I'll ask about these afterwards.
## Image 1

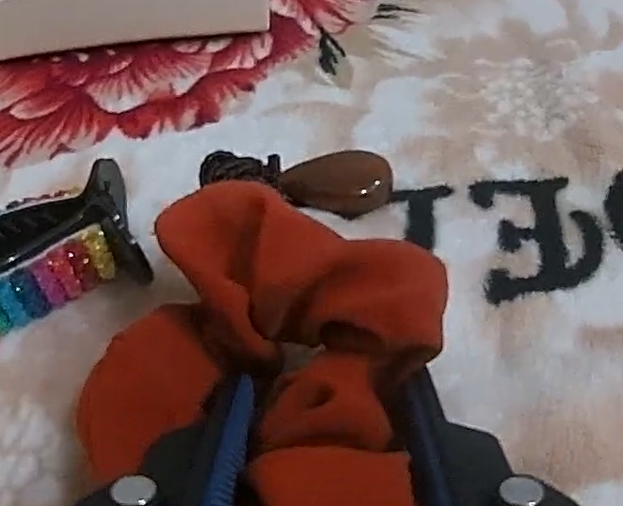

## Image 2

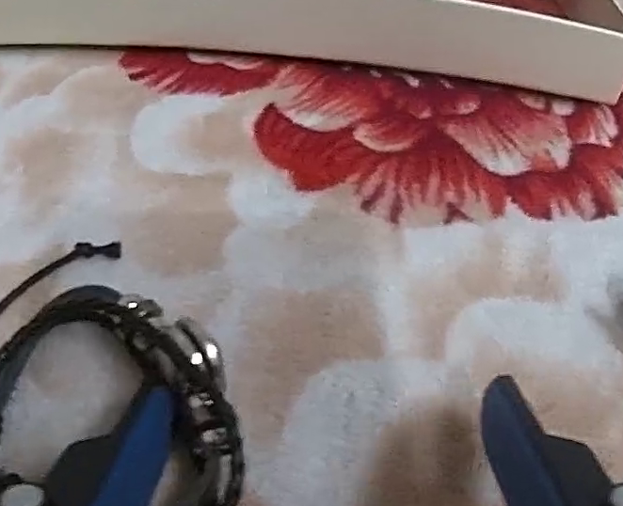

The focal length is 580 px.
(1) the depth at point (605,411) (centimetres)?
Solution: ~13.2 cm
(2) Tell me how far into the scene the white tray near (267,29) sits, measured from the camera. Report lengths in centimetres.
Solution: ~20.6 cm
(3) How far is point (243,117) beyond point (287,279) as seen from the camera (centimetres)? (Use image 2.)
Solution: ~4.2 cm
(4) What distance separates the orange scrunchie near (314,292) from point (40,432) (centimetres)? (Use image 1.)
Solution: ~8.0 cm
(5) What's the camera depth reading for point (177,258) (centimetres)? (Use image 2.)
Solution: ~15.7 cm
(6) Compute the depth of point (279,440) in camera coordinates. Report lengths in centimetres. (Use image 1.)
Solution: ~10.0 cm
